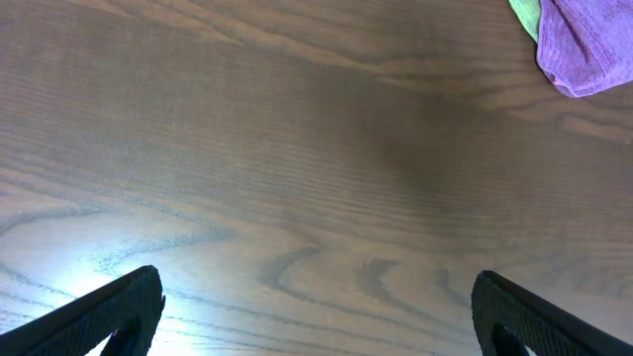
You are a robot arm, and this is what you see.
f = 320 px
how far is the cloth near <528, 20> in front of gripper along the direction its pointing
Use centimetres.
Approximately 33.8 cm
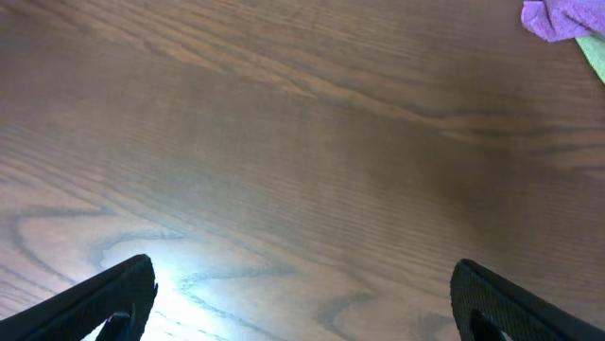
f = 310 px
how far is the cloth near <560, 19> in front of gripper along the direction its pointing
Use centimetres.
Approximately 30.2 cm
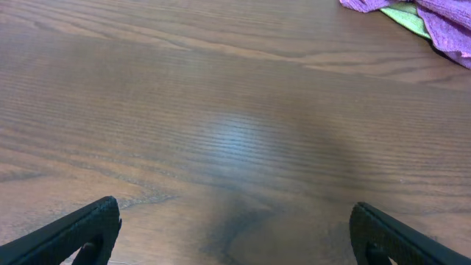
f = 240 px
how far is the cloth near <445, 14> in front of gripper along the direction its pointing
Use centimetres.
Approximately 29.7 cm
